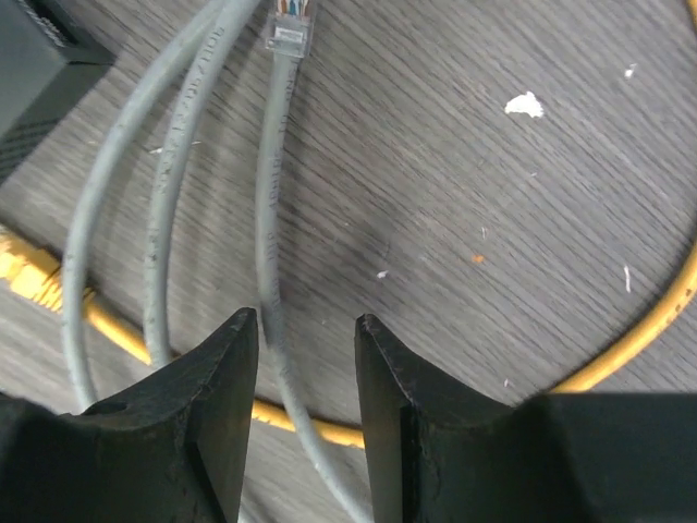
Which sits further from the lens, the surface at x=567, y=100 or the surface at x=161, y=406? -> surface at x=567, y=100
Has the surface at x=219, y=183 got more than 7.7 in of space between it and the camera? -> Nope
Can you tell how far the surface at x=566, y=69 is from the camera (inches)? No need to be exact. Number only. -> 5
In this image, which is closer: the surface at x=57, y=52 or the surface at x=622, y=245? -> surface at x=57, y=52
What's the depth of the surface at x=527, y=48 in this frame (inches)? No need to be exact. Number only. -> 5
